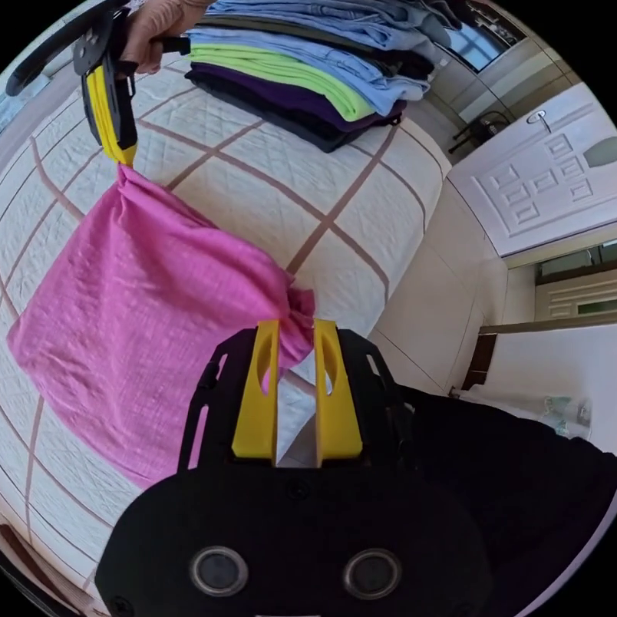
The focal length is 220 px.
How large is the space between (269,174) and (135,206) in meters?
0.193

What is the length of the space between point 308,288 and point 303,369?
0.105 metres

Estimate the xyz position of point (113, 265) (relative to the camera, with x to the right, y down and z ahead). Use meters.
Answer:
(-0.211, -0.053, 0.173)

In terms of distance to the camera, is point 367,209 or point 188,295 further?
point 367,209

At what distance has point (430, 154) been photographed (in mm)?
411

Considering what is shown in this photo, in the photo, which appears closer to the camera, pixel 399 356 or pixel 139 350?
pixel 139 350

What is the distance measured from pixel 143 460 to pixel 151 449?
2.2cm

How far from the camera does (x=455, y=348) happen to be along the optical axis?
1.197 metres

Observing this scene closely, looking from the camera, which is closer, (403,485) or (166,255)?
(403,485)

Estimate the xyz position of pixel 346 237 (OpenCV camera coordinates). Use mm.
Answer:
(57, -105, 309)

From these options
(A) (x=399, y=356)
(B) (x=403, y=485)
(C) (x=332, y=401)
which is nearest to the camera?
(B) (x=403, y=485)

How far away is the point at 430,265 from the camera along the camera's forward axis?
1.206 m

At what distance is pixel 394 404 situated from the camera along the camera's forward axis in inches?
2.96

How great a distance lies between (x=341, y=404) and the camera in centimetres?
7.5

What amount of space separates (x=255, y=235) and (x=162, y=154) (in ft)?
0.735

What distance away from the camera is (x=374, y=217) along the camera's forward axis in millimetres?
329

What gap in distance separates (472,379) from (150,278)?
1656 millimetres

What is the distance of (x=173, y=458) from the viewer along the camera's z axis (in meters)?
0.173

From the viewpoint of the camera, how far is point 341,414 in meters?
0.072

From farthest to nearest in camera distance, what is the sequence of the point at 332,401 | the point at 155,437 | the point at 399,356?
the point at 399,356 > the point at 155,437 > the point at 332,401

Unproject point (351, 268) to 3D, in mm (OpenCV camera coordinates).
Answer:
(63, -59, 308)

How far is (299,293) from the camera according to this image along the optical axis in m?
0.250

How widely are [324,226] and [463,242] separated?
1.663 meters
